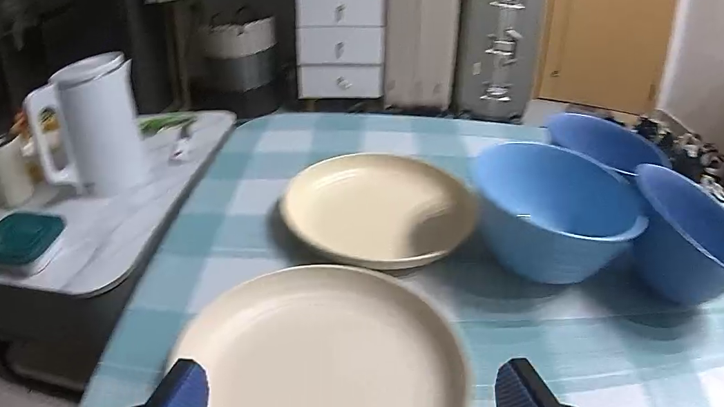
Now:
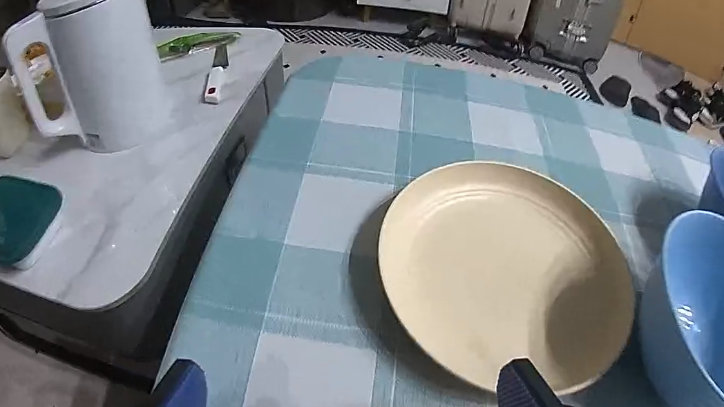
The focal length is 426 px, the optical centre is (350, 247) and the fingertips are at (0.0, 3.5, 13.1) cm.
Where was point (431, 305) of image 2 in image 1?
[323, 235]
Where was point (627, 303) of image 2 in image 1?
[472, 214]
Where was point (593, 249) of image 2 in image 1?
[451, 195]
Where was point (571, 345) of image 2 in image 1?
[432, 246]
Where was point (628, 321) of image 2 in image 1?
[472, 222]
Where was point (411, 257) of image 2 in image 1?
[309, 212]
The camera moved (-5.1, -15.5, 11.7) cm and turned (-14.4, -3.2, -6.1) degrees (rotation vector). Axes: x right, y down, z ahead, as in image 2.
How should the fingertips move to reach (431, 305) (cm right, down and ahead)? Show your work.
Same point in image 1: (323, 235)
Lens distortion: small
Corrected for the turn = (323, 235) rotated by (14.4, 3.2, 6.1) degrees = (354, 123)
Disparity in y = 123 - 305 = -182 px
Pixels from centre = 123 - 247 = -124 px
Depth = (focal length * move down - pixels from centre * move ahead) / disparity = (426 * (-15.5) - (-124) * 11.7) / (-182) = (-6603 - (-1450.8)) / (-182) = -5152.2 / (-182) = 28.3 cm
Right of the camera = (x - centre x) * depth / focal length = (431 - 350) * 28.3 / 426 = 5.4 cm
Down from the camera = (y - centre y) * depth / focal length = (305 - 247) * 28.3 / 426 = 3.9 cm
Offset = (right, down, depth) - fingertips = (5.4, 3.9, 28.3) - (0.0, 3.5, 13.1) = (5.4, 0.4, 15.2) cm
Would the fingertips close on that exact spot? no
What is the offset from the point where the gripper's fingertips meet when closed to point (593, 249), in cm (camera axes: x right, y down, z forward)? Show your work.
Same point in image 1: (451, 195)
Lens distortion: significant, but it mostly cancels in the depth
Corrected for the turn = (451, 195) rotated by (14.4, 3.2, 6.1) degrees = (495, 92)
Disparity in y = 92 - 249 = -157 px
Pixels from centre = 92 - 247 = -155 px
Depth = (focal length * move down - pixels from centre * move ahead) / disparity = (426 * (-15.5) - (-155) * 11.7) / (-157) = (-6603 - (-1813.5)) / (-157) = -4789.5 / (-157) = 30.5 cm
Right of the camera: about 19.7 cm
Down from the camera: about 0.1 cm
Offset = (right, down, depth) - fingertips = (19.7, 0.1, 30.5) - (0.0, 3.5, 13.1) = (19.7, -3.4, 17.4) cm
Would the fingertips close on that exact spot? no
